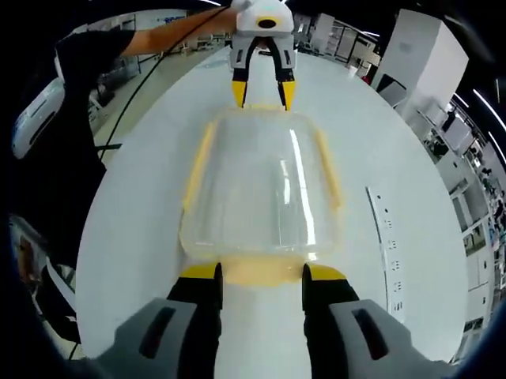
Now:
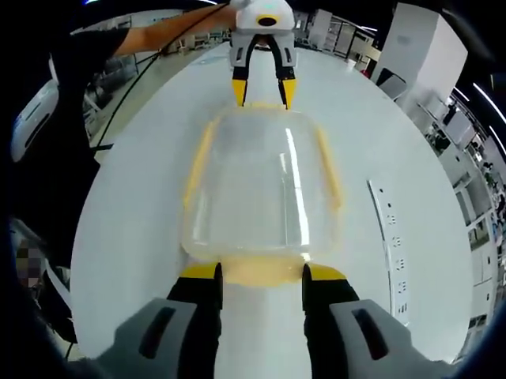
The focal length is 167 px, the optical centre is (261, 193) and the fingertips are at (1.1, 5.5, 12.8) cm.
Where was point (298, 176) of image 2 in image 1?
[303, 176]
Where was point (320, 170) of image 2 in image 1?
[320, 172]
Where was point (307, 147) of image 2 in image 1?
[306, 148]
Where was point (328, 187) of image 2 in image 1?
[328, 188]
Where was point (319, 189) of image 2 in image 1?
[319, 189]
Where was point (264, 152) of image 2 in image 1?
[263, 154]
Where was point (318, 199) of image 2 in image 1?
[318, 200]
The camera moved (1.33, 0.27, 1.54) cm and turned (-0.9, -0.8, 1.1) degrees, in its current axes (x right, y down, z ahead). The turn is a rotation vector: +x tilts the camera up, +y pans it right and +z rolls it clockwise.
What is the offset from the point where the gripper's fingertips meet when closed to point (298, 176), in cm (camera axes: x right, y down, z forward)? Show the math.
Same point in image 1: (303, 176)
Lens distortion: small
Without the rotation = (303, 176) rotated by (0.9, 0.8, -1.1) degrees = (305, 172)
Disparity in x = 305 - 298 = 7 px, too small to triangulate
Depth by eye ≈ 24.8 cm
Right of the camera = (x - centre x) · depth / focal length = (298 - 261) · 24.8 / 167 = 5.5 cm
Down from the camera = (y - centre y) · depth / focal length = (176 - 193) · 24.8 / 167 = -2.5 cm
Offset = (right, down, depth) - fingertips = (5.5, -2.5, 24.8) - (1.1, 5.5, 12.8) = (4.4, -8.0, 12.0) cm
Would the fingertips close on that exact spot? no
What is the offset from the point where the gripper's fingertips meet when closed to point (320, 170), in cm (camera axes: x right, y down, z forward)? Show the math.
Same point in image 1: (320, 172)
Lens distortion: small
Without the rotation = (320, 172) rotated by (0.9, 0.8, -1.1) degrees = (322, 168)
Disparity in x = 322 - 320 = 2 px, too small to triangulate
Depth by eye ≈ 25.6 cm
Right of the camera ≈ 9.4 cm
Down from the camera ≈ -3.6 cm
Offset = (right, down, depth) - fingertips = (9.4, -3.6, 25.6) - (1.1, 5.5, 12.8) = (8.3, -9.1, 12.8) cm
Would the fingertips close on that exact spot? no
